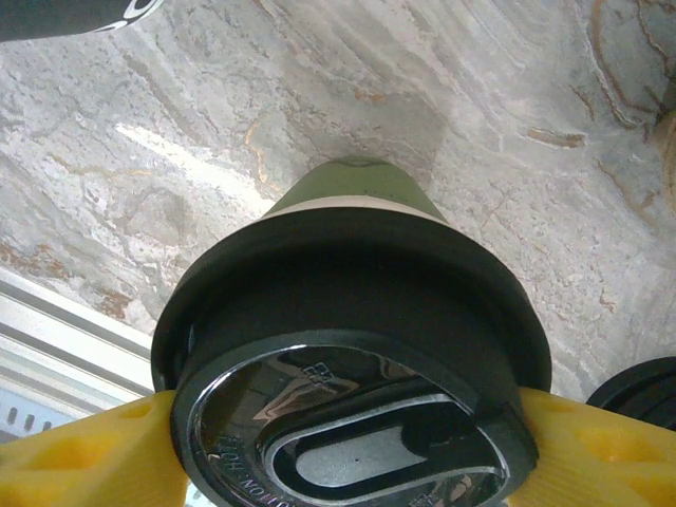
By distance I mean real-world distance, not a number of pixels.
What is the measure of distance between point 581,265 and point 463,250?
15.0 cm

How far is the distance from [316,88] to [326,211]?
0.109m

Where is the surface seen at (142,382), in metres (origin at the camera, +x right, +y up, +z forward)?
(-0.120, -0.078, 0.249)

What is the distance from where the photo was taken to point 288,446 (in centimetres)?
8.4

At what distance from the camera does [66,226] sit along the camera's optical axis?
0.204 m

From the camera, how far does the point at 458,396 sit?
68 millimetres

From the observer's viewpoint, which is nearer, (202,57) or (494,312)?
(494,312)

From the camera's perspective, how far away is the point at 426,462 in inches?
3.20

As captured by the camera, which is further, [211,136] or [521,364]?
[211,136]

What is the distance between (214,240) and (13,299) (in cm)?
12.7

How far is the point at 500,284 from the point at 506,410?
0.076 ft

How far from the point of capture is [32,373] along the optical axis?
250mm

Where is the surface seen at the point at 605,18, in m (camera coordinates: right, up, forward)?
(0.099, 0.088, 0.152)

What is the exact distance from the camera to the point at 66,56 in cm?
16.9

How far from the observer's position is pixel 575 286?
20.2 cm

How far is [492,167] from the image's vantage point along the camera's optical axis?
179mm

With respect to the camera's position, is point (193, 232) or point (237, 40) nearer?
point (237, 40)

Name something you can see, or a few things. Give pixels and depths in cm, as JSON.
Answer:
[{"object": "black lid", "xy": [349, 318], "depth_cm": 6.7}]
